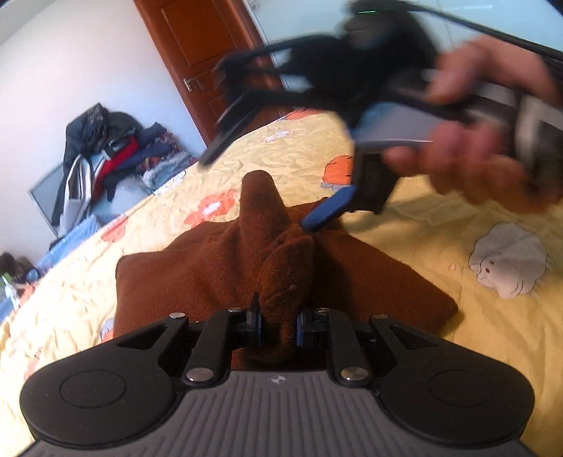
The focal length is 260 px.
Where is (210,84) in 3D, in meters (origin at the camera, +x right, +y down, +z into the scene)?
(-0.594, -1.409, 2.077)

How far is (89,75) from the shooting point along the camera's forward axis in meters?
1.55

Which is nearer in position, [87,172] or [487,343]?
[487,343]

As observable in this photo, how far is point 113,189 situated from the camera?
63.62 inches

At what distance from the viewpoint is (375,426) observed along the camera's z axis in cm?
4.1

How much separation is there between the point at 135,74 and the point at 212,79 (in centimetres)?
72.0

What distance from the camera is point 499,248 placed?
0.13 metres

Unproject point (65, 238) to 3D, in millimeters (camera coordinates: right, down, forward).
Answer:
(-819, 1, 789)

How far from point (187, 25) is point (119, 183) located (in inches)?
64.82

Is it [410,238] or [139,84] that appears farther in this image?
[139,84]

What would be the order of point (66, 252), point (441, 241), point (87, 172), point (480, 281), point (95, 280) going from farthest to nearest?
point (87, 172)
point (66, 252)
point (95, 280)
point (441, 241)
point (480, 281)

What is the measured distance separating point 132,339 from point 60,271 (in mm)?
697

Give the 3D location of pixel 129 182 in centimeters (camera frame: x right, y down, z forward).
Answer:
(-106.0, -40.4, 167.1)

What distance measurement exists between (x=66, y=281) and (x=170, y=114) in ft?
6.70

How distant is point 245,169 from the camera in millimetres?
452

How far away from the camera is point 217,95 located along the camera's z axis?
2134mm

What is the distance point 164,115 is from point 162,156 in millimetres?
526

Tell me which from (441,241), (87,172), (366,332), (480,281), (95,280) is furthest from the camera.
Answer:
(87,172)

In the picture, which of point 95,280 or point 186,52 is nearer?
point 95,280

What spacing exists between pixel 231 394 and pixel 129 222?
23.05 inches

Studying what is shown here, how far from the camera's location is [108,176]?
158.4cm

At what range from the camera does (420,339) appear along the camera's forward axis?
0.243ft

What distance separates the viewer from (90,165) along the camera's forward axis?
1482mm
